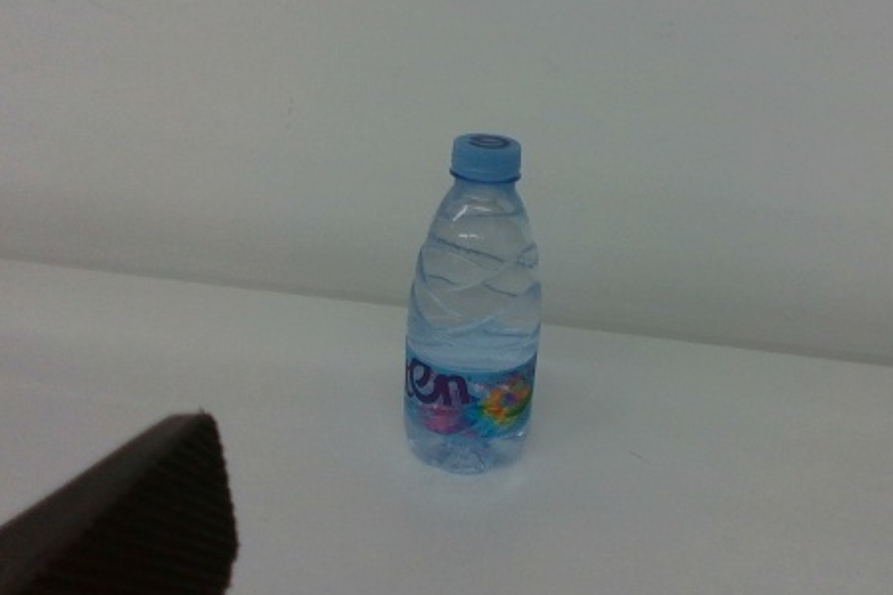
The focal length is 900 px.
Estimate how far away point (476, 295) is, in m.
0.403
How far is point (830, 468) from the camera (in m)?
0.490
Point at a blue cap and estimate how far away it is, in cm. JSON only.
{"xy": [484, 154], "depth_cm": 39.5}
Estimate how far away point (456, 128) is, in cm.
62.1
